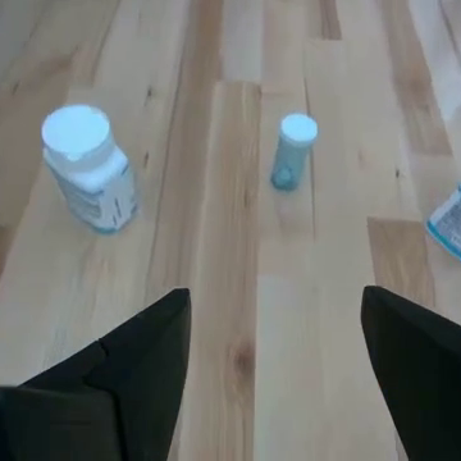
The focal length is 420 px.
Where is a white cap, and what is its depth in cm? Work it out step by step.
Position in the image: (76, 129)
Edge pixels: (42, 139), (109, 125)
Size in the image = √((109 − 42)² + (139 − 125)²) = 68 px
Actual size ≈ 3.8 cm
Depth = focal length × actual size ÷ size in the image = 420 × 3.8 ÷ 68 = 23.5 cm
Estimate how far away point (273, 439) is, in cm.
24.5
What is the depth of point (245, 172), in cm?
34.3
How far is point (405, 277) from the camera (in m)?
0.308
